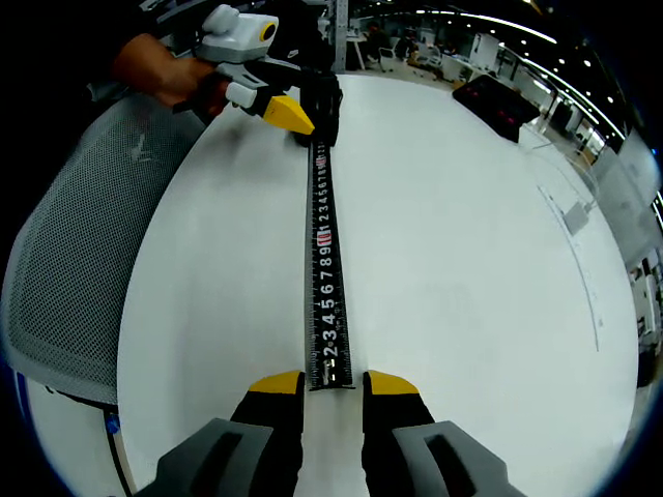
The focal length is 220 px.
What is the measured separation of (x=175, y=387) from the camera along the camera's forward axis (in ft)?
0.368

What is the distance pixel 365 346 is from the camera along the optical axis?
0.135 meters

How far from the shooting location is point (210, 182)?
0.207 metres

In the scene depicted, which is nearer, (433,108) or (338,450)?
(338,450)

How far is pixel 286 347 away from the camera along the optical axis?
134 millimetres

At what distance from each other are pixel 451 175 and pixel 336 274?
196 millimetres

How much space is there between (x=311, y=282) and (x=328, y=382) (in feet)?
0.216

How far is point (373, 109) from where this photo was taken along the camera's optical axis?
29.6cm

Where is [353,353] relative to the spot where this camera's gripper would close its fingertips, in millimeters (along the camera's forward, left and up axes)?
(8, -9, 4)

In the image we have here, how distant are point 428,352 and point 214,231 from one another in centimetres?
19.9

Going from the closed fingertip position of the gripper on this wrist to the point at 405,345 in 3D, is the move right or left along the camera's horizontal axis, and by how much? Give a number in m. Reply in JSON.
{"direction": "right", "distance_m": 0.045}

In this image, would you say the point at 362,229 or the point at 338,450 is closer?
the point at 338,450

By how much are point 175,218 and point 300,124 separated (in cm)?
15.7

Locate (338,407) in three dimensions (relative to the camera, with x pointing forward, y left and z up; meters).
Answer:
(0.116, -0.003, -0.089)

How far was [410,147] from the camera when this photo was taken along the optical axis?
0.795 ft

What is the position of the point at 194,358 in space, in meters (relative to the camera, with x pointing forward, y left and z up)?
(0.125, 0.100, -0.068)

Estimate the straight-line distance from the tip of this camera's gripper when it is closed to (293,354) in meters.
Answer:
0.030

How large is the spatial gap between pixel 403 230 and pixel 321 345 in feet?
0.380

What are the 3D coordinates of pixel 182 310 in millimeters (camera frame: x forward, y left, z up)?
(141, 119, -36)

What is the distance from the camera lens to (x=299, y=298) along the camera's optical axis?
0.150 m

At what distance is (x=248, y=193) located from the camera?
0.647 ft

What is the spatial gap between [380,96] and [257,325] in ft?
1.456

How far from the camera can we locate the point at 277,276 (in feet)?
0.514

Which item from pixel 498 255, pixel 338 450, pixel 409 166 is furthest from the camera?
pixel 409 166

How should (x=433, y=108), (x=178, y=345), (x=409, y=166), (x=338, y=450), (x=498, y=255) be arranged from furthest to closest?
1. (x=433, y=108)
2. (x=409, y=166)
3. (x=498, y=255)
4. (x=178, y=345)
5. (x=338, y=450)

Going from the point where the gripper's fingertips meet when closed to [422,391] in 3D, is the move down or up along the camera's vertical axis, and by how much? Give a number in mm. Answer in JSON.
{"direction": "down", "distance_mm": 24}

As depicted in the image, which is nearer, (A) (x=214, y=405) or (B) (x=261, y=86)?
(A) (x=214, y=405)
